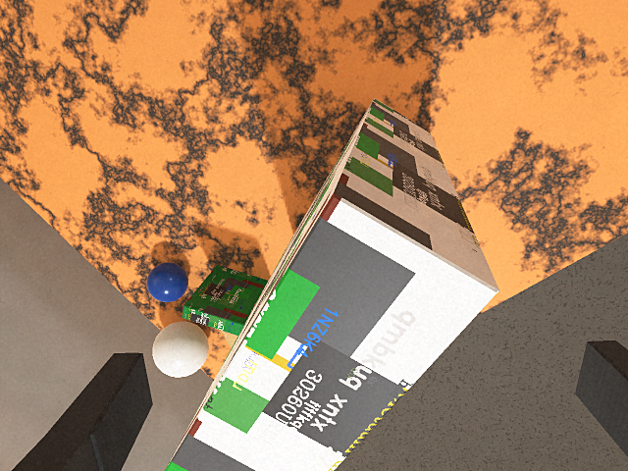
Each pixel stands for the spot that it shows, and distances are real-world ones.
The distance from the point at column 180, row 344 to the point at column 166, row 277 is 2.8 inches.
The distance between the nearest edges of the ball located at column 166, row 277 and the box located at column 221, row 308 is 0.9 inches.
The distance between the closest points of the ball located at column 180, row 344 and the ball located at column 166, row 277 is 1.1 inches.
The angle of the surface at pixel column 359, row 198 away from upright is 0 degrees.
